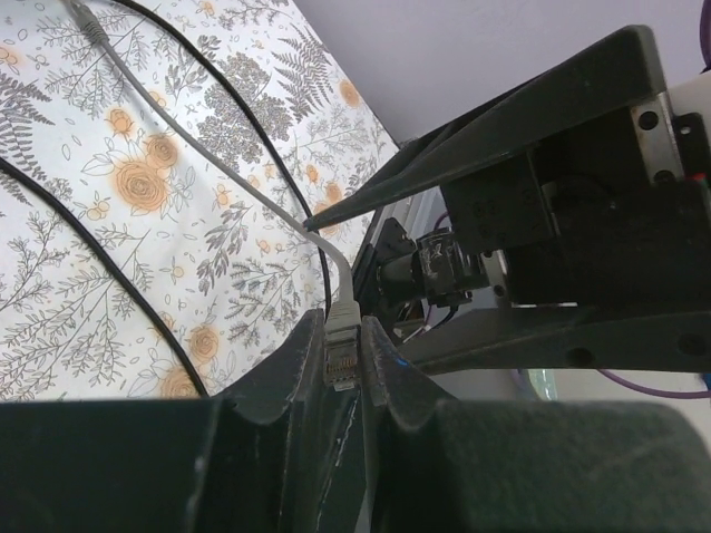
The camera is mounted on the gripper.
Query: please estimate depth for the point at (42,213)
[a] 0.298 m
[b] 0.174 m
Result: [a]
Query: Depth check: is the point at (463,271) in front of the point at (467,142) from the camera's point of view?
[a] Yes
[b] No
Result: [b]
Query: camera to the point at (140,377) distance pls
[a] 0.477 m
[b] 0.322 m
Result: [b]
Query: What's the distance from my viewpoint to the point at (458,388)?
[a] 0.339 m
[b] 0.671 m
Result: [b]
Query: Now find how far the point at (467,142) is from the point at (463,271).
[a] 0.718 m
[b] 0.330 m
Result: [b]
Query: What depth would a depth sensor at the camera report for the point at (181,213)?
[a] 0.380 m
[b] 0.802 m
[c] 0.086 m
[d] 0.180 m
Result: [a]
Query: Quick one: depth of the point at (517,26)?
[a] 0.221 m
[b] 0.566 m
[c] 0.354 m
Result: [b]
